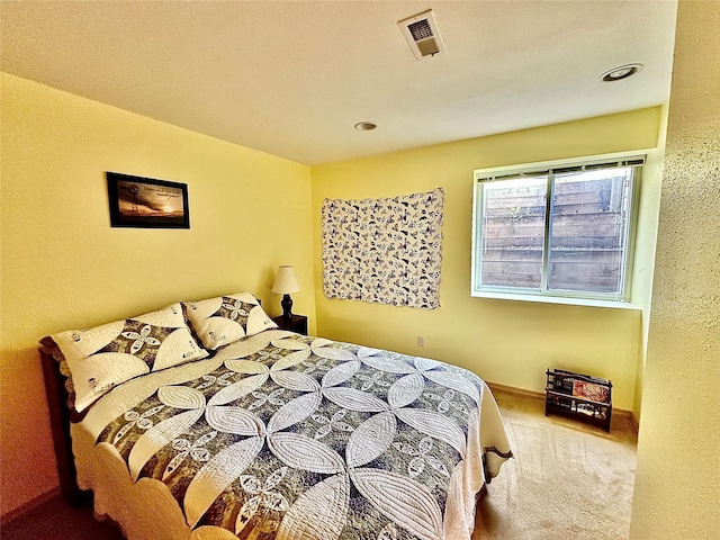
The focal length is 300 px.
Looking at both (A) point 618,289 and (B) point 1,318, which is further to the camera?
(A) point 618,289

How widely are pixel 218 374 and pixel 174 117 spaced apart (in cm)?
181

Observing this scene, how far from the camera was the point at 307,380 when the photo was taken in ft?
5.62

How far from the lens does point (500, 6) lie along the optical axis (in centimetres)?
117

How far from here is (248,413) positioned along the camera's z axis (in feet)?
4.60

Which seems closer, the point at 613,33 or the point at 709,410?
the point at 709,410

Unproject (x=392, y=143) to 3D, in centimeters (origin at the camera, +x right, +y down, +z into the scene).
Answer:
(30, -118, 279)

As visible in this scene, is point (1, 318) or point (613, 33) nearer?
point (613, 33)

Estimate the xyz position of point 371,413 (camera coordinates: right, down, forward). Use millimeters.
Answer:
(55, 668, 1396)

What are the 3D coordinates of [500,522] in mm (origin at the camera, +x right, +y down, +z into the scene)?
(715, 1288, 1530)

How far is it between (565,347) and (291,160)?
3200 millimetres

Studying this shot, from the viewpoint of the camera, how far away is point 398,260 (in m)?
3.17

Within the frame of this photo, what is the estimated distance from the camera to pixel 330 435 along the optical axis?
48.7 inches

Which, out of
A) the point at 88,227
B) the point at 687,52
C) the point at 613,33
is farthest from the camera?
the point at 88,227

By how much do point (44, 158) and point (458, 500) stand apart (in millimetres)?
2683

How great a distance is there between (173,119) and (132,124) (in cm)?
26

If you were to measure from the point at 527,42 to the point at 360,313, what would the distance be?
276cm

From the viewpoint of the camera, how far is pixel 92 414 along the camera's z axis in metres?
1.46

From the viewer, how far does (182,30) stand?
1.26 meters

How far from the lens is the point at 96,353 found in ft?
5.29

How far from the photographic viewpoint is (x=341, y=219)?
137 inches

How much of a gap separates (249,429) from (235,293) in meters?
1.77

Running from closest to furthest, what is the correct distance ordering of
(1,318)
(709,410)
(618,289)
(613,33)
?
(709,410)
(613,33)
(1,318)
(618,289)
